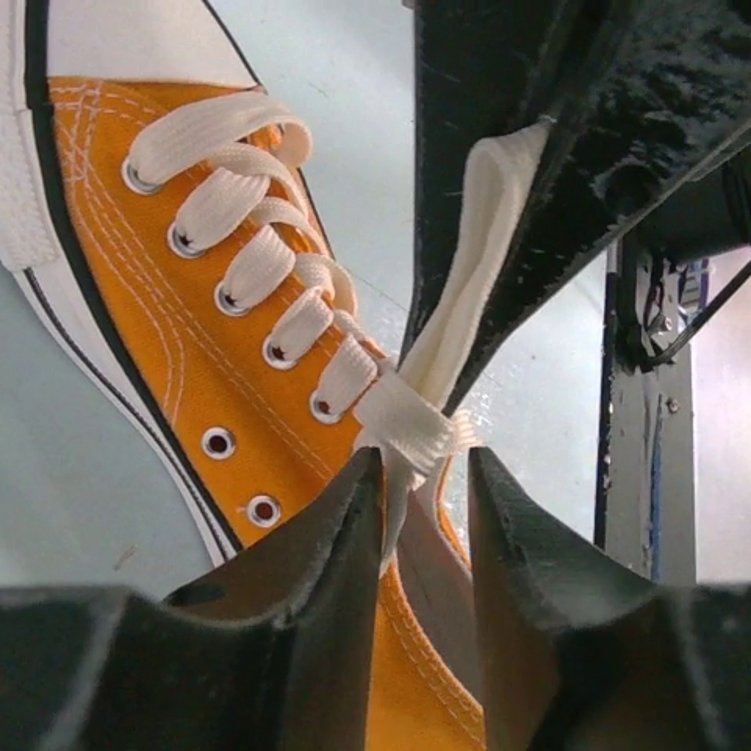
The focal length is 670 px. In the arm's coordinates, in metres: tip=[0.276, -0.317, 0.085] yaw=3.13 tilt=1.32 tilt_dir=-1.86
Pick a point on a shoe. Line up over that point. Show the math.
Shoe: at (136, 152)
Where the gripper would land: (225, 493)
Gap right in the picture ≈ -0.059 m
Gap up in the picture ≈ 0.063 m
Picture right, in the arm's axes = (cos(yaw), sin(yaw)) = (cos(3.13), sin(3.13)) = (-1.000, 0.012)
Picture up, in the arm's axes = (-sin(yaw), cos(yaw)) = (-0.012, -1.000)
Move = gap right · picture right + gap up · picture up = -0.059 · (-1.000, 0.012) + 0.063 · (-0.012, -1.000) = (0.058, -0.064) m
Target = tip + move = (0.276, -0.317) + (0.058, -0.064) = (0.334, -0.381) m
Length of the move = √(0.058² + (-0.064)²) = 0.086 m
Already lined up (within 0.02 m)? 0.086 ≥ 0.02, so no
